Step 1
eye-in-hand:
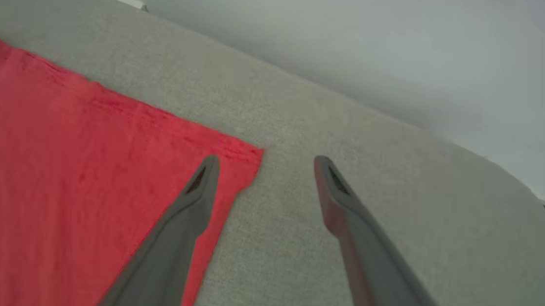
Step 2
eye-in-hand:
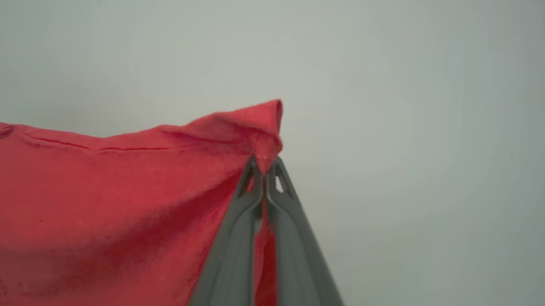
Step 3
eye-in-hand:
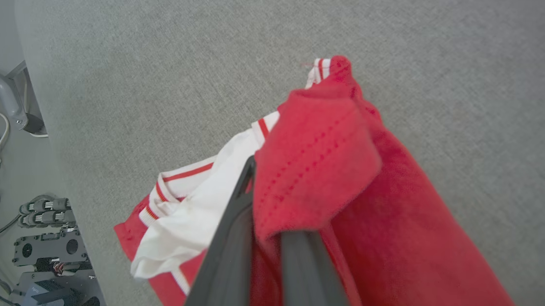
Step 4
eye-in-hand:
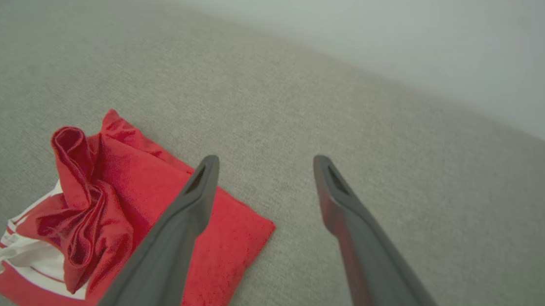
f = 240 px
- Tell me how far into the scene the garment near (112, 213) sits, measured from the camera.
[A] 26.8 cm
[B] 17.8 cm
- [B] 17.8 cm
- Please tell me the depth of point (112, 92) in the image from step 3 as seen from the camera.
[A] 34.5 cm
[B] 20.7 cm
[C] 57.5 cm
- [B] 20.7 cm
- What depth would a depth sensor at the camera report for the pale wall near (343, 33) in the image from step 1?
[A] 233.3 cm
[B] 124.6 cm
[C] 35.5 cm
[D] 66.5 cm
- [C] 35.5 cm
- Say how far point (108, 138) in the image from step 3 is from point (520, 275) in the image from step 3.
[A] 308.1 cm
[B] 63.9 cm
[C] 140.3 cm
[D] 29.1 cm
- [D] 29.1 cm
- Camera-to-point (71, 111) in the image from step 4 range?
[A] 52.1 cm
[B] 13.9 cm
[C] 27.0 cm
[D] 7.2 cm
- [C] 27.0 cm
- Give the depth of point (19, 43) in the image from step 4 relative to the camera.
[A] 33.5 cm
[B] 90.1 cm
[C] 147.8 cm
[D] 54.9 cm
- [A] 33.5 cm
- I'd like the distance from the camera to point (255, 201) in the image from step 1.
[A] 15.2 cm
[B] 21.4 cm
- [B] 21.4 cm
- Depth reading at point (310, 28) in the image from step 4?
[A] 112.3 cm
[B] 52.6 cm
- [B] 52.6 cm
